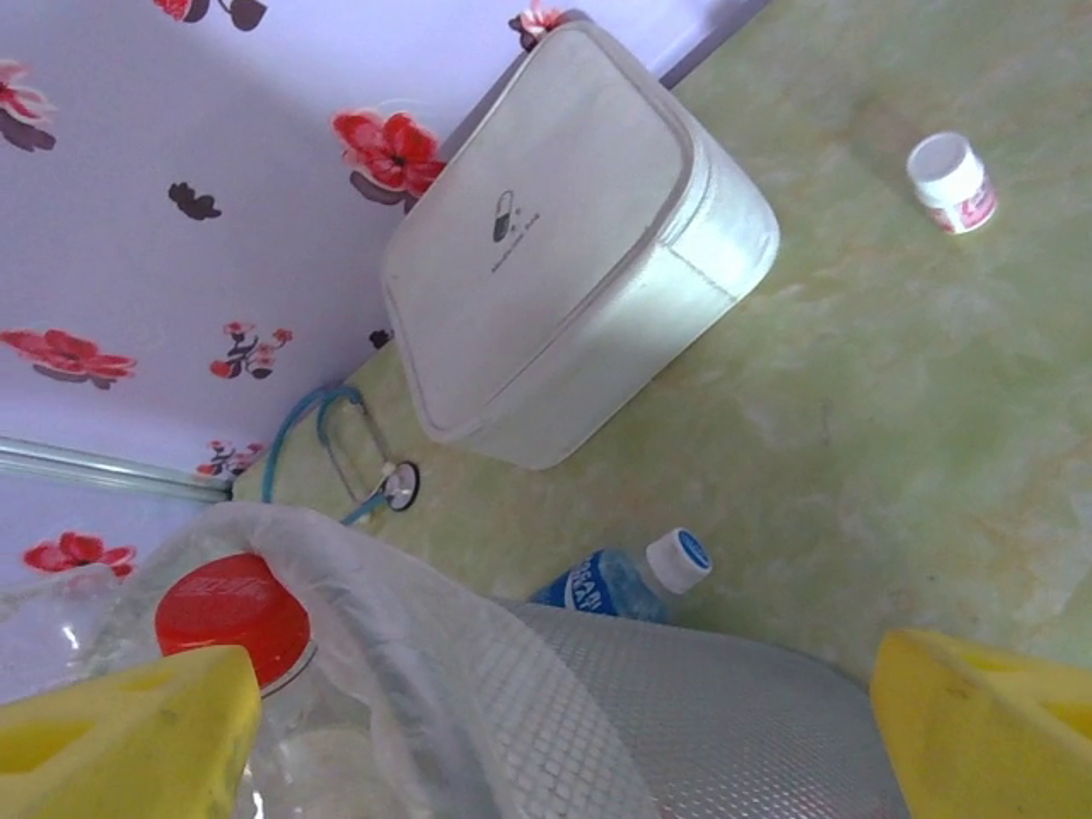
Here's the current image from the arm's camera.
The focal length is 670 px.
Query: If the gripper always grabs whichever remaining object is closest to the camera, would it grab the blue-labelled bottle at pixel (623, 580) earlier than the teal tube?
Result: yes
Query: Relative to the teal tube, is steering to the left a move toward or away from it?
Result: toward
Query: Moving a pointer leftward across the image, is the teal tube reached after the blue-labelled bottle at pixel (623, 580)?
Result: yes
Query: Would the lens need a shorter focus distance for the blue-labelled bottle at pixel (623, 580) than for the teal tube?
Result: yes
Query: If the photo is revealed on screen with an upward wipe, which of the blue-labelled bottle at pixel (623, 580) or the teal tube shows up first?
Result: the blue-labelled bottle
